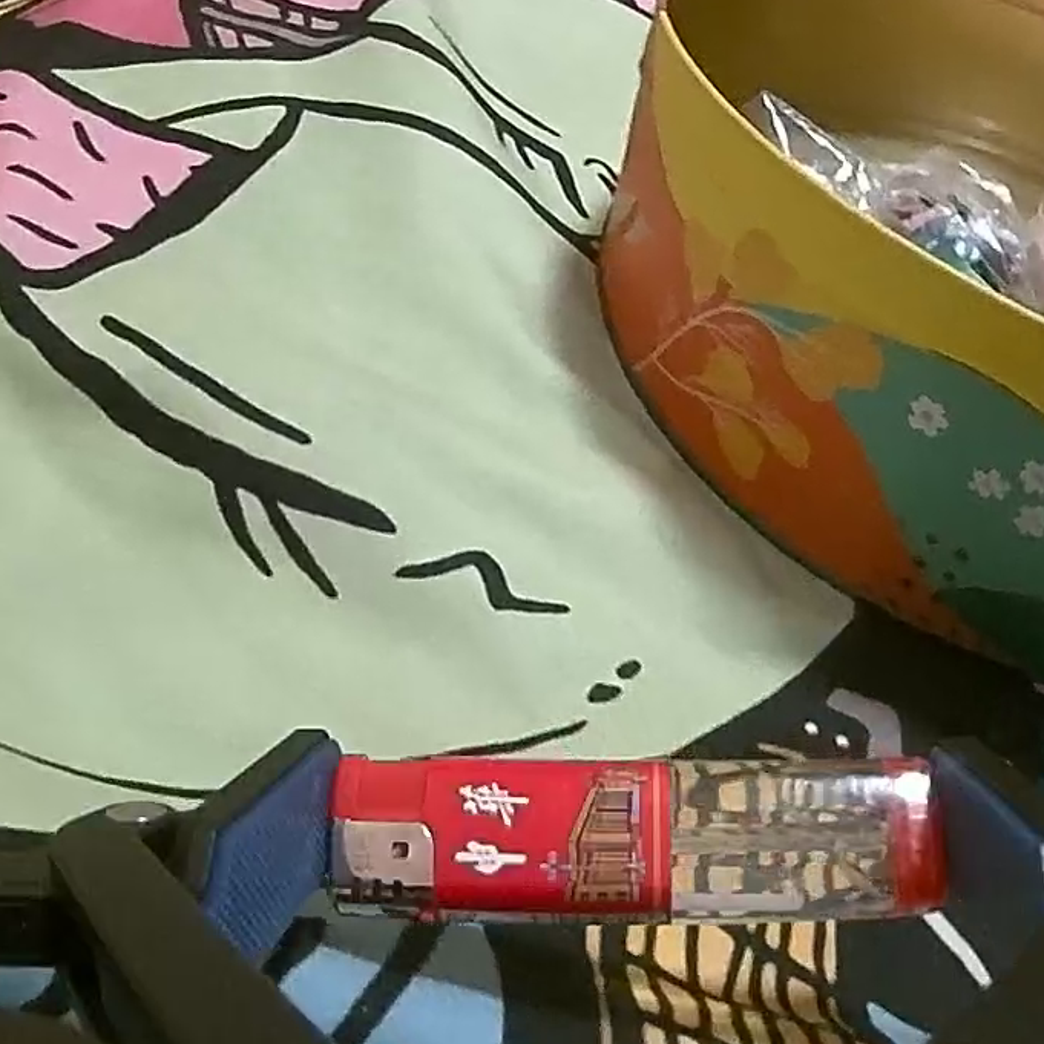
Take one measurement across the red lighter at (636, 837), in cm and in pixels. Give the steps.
Physical size ≈ 1.9 cm
Opposite edges: (636, 919), (637, 762)
Size in pixels = √((637 − 636)² + (919 − 762)²) = 157 px
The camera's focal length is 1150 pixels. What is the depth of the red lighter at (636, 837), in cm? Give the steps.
Distance = focal length × physical size ÷ size in pixels = 1150 × 1.9 ÷ 157 = 13.9 cm
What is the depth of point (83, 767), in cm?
17.0
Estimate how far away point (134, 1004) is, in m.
0.070
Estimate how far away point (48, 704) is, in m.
0.176
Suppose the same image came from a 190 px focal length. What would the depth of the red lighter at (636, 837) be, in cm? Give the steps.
Distance = focal length × physical size ÷ size in pixels = 190 × 1.9 ÷ 157 = 2.3 cm
